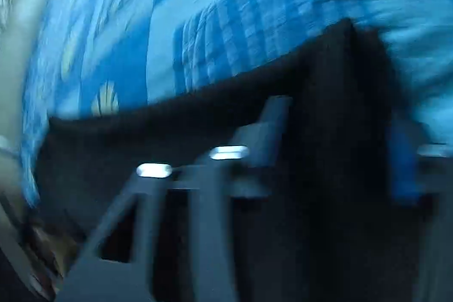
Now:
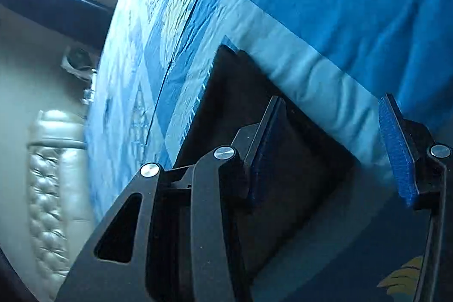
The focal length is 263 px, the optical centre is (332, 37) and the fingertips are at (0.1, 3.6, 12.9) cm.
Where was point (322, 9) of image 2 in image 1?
out of view
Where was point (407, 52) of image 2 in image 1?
out of view
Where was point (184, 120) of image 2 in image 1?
[198, 4]
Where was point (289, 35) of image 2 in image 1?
[445, 1]
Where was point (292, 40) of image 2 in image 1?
[448, 12]
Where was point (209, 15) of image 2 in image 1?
out of view
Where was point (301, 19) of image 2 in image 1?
out of view
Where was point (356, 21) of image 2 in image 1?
out of view
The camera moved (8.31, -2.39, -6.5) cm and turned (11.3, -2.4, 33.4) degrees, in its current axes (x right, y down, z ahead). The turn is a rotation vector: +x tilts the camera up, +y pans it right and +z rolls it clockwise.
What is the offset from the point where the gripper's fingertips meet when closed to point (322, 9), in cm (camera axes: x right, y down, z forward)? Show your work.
Same point in image 1: out of view, so can't triangulate
Depth ≈ 18.2 cm
Right of the camera = (x − centre x) × depth / focal length = (322 − 332) × 18.2 / 263 = -0.7 cm
Down from the camera = (y − centre y) × depth / focal length = (9 − 37) × 18.2 / 263 = -1.9 cm
Offset = (right, down, depth) − fingertips = (-0.7, -1.9, 18.2) − (0.1, 3.6, 12.9) = (-0.8, -5.5, 5.3) cm
Between the fingers? no
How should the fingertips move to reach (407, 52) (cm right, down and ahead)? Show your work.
Same point in image 1: out of view, so can't triangulate
Depth ≈ 13.7 cm
Right of the camera = (x − centre x) × depth / focal length = (407 − 332) × 13.7 / 263 = 3.9 cm
Down from the camera = (y − centre y) × depth / focal length = (52 − 37) × 13.7 / 263 = 0.8 cm
Offset = (right, down, depth) − fingertips = (3.9, 0.8, 13.7) − (0.1, 3.6, 12.9) = (3.8, -2.8, 0.8) cm
Between the fingers? no
